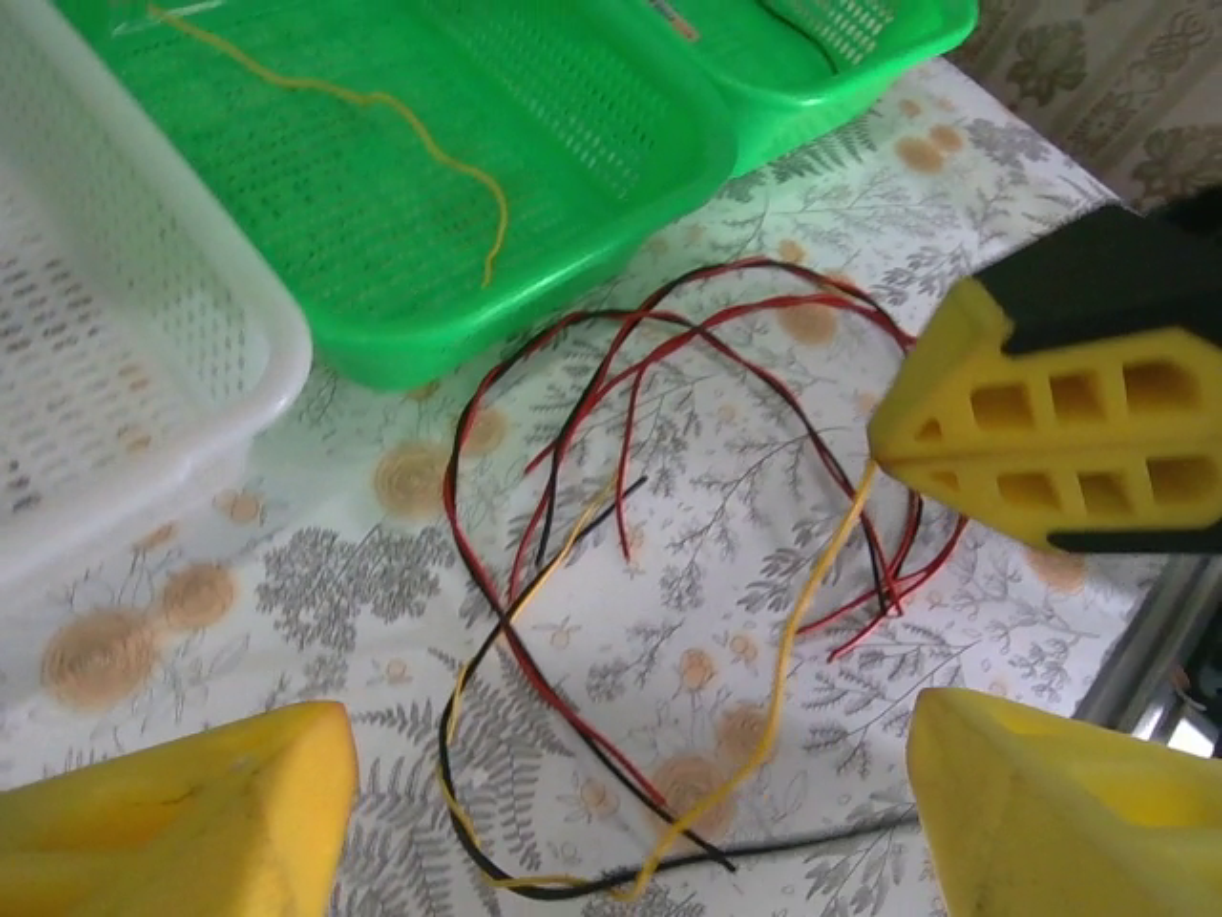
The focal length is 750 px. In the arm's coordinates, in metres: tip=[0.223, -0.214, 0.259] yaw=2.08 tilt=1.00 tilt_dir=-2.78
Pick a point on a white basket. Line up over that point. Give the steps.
White basket: pixel (155, 344)
Going straight down, the gripper lands at: (497, 842)
Error right in the picture ~ -0.182 m
Error up in the picture ~ 0.210 m
Picture right, in the arm's axes = (cos(yaw), sin(yaw)) = (cos(2.08), sin(2.08)) = (-0.487, 0.873)
Picture up, in the arm's axes = (-sin(yaw), cos(yaw)) = (-0.873, -0.487)
Move = error right * picture right + error up * picture up = -0.182 * (-0.487, 0.873) + 0.210 * (-0.873, -0.487) = (-0.095, -0.261) m
Goal = tip + move = (0.223, -0.214) + (-0.095, -0.261) = (0.128, -0.475) m
Length of the move = sqrt((-0.095)**2 + (-0.261)**2) = 0.278 m
Lined up to begin with (within 0.02 m)? 0.278 >= 0.02, so no
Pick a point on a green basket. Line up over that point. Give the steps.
Green basket: pixel (604, 138)
Going straight down, the gripper lands at: (497, 842)
Error right in the picture ~ 0.031 m
Error up in the picture ~ 0.375 m
Picture right, in the arm's axes = (cos(yaw), sin(yaw)) = (cos(2.08), sin(2.08)) = (-0.487, 0.873)
Picture up, in the arm's axes = (-sin(yaw), cos(yaw)) = (-0.873, -0.487)
Move = error right * picture right + error up * picture up = 0.031 * (-0.487, 0.873) + 0.375 * (-0.873, -0.487) = (-0.342, -0.156) m
Goal = tip + move = (0.223, -0.214) + (-0.342, -0.156) = (-0.119, -0.370) m
Length of the move = sqrt((-0.342)**2 + (-0.156)**2) = 0.376 m
Lined up to begin with (within 0.02 m)? 0.376 >= 0.02, so no
